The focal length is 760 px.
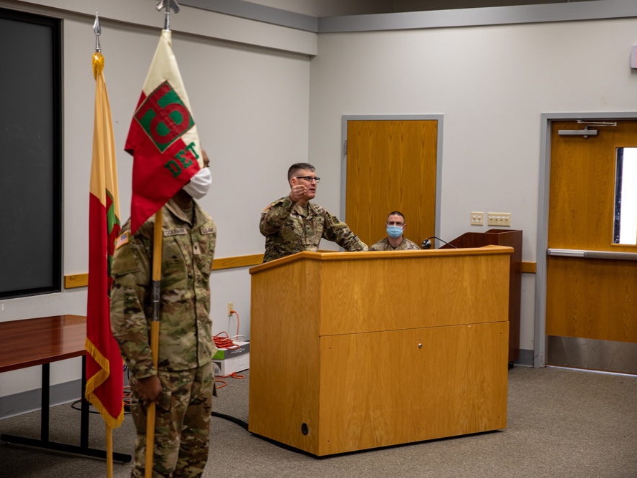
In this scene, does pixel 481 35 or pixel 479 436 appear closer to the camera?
pixel 479 436

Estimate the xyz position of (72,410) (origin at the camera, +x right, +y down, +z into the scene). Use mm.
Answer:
(-1626, 1138, 4999)

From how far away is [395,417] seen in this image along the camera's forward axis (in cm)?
425

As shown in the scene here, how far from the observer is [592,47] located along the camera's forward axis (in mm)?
6195

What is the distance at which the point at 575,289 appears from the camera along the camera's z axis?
6.45m

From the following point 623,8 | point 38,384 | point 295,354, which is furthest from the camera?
point 623,8

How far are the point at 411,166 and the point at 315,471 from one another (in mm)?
3548

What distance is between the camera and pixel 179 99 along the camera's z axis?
278cm

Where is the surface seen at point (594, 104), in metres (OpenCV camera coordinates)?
(2.27, -1.11, 6.23)

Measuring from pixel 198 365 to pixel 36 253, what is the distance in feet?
8.48

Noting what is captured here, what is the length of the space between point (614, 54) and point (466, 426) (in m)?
3.44

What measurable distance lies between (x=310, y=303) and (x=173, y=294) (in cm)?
134

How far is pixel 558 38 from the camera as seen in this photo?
20.7 feet

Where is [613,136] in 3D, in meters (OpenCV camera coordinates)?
(2.42, -0.84, 6.23)

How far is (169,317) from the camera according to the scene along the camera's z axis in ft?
9.19

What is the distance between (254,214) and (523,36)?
2756mm

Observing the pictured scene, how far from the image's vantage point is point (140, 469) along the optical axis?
2776 millimetres

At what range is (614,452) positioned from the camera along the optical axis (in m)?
4.31

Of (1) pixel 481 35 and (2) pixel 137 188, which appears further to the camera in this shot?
(1) pixel 481 35

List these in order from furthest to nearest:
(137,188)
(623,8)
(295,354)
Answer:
(623,8) → (295,354) → (137,188)

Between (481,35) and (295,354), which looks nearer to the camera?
(295,354)

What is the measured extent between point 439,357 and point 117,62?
10.1 feet

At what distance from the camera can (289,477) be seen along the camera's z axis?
3861 mm
